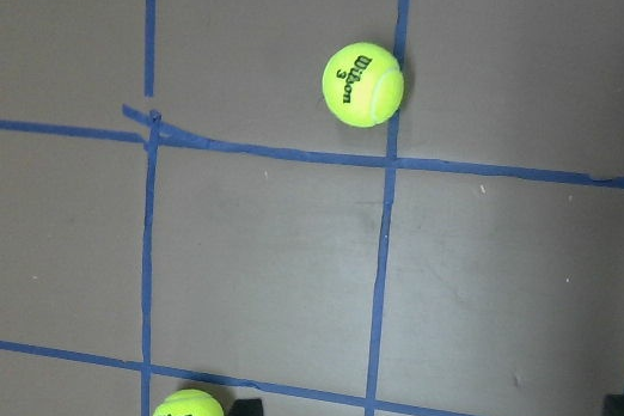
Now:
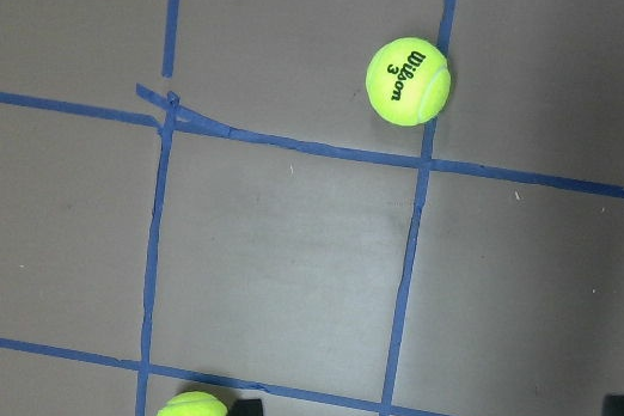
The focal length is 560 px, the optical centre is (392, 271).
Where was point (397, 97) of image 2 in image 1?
[348, 100]
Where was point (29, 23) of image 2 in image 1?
[28, 57]
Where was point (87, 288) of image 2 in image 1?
[92, 296]
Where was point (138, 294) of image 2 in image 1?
[136, 300]
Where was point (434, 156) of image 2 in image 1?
[399, 154]
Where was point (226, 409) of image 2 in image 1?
[221, 407]
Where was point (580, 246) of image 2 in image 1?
[550, 236]
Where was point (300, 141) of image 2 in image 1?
[273, 149]
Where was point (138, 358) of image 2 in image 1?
[140, 359]
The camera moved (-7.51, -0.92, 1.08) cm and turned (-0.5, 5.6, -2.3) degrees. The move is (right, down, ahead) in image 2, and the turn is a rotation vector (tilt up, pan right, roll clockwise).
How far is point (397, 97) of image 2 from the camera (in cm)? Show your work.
Match in image 1: (348, 100)
Lens distortion: small
Without the rotation = (348, 100) rotated by (0.5, -5.6, 2.3) degrees = (299, 90)
Parallax in x = 299 - 397 = -98 px
Pixels from centre = 299 - 392 = -93 px
Depth = (focal length * move right - pixels from centre * move ahead) / parallax = (560 * (-7.51) - (-93) * 1.08) / (-98) = (-4205.6 - (-100.44)) / (-98) = -4105.16 / (-98) = 41.9 cm
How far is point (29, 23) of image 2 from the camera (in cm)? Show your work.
Match in image 1: (28, 57)
Lens distortion: small
Without the rotation = (28, 57) rotated by (0.5, -5.6, 2.3) degrees = (-47, 19)
Parallax in x = -47 - 29 = -76 px
Pixels from centre = -47 - 392 = -439 px
Depth = (focal length * move right - pixels from centre * move ahead) / parallax = (560 * (-7.51) - (-439) * 1.08) / (-76) = (-4205.6 - (-474.12)) / (-76) = -3731.48 / (-76) = 49.1 cm
